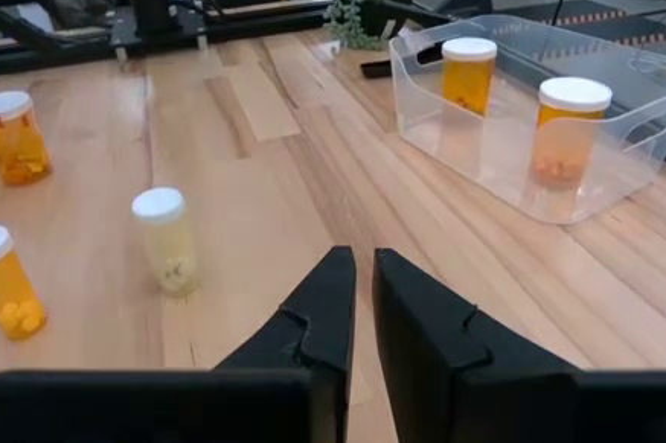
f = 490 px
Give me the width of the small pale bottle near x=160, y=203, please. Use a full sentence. For the small pale bottle near x=160, y=203, the width is 27 mm.
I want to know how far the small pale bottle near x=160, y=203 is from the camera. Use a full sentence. The range from the camera to the small pale bottle near x=160, y=203 is 272 mm.
